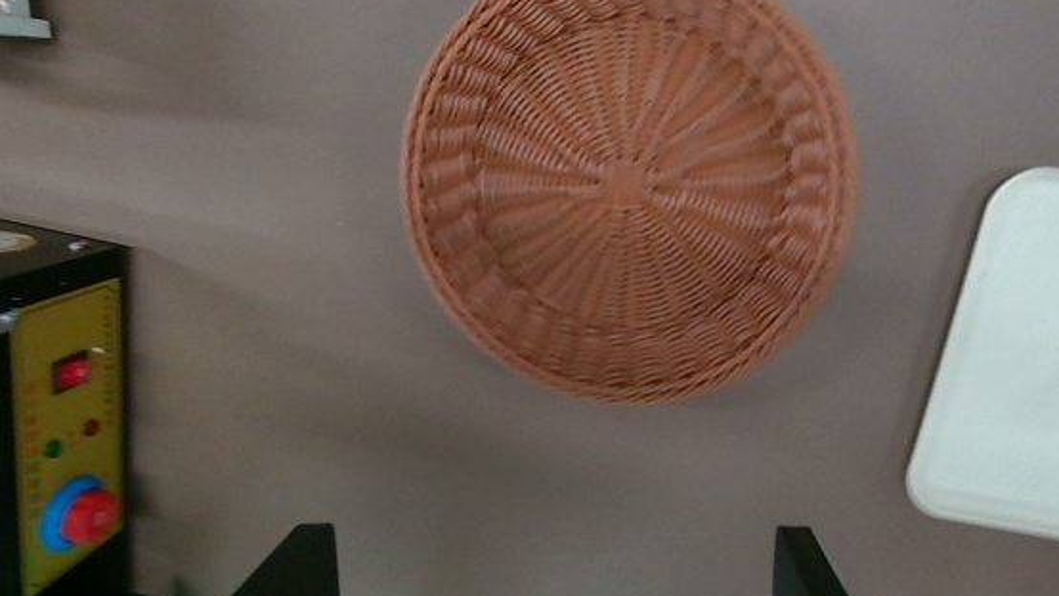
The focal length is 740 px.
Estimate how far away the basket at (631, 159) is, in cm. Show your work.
Physical size ≈ 29.2 cm
Opposite edges: (432, 59), (828, 286)
Size in pixels = √((828 − 432)² + (286 − 59)²) = 456 px
Depth = focal length × physical size ÷ size in pixels = 740 × 29.2 ÷ 456 = 47.4 cm
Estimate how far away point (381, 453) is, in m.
0.610
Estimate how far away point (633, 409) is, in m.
0.577
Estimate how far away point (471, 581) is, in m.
0.634
